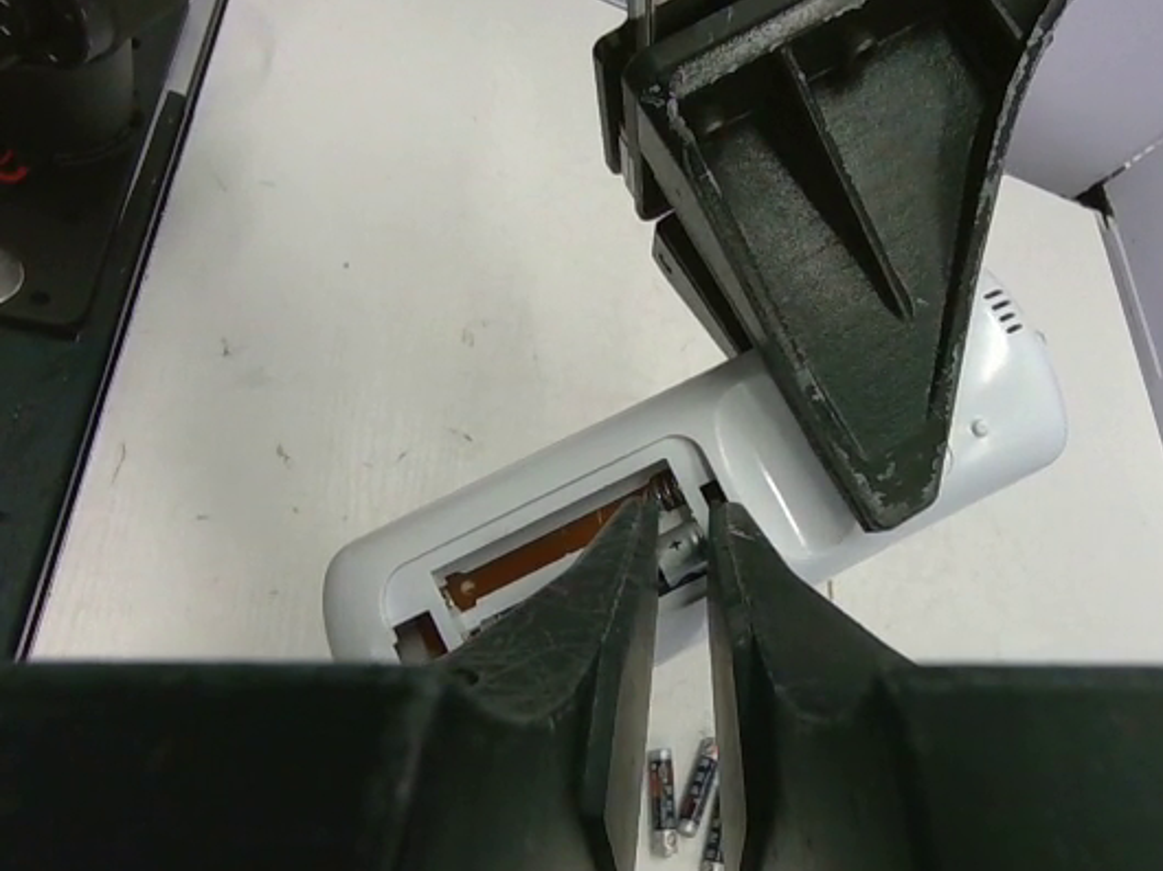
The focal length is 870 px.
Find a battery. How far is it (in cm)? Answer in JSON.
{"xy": [665, 766], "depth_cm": 37.6}
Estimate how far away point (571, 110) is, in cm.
52.3
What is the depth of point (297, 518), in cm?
35.1
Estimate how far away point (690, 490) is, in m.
0.148
